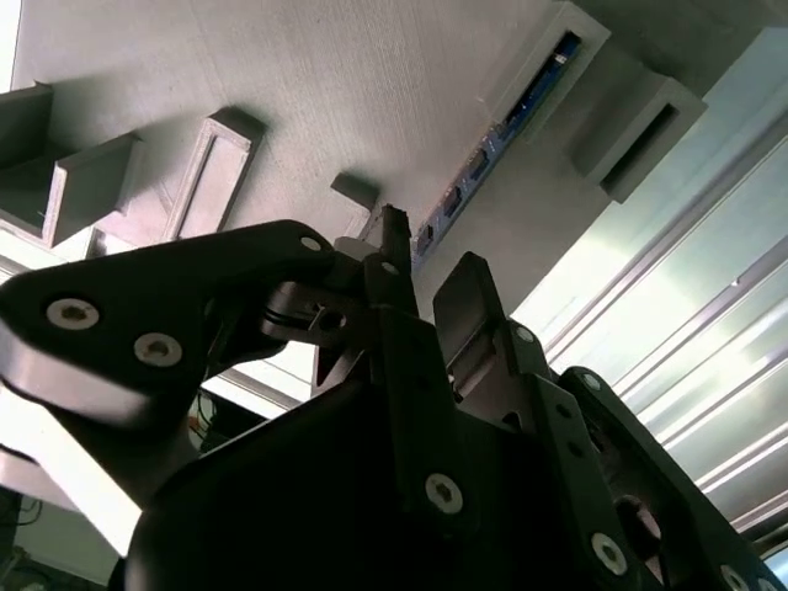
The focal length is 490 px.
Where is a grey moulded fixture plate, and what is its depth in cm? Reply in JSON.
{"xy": [230, 134], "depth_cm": 16.5}
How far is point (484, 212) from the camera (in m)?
0.182
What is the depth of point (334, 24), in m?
0.154
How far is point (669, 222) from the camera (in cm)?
18.5
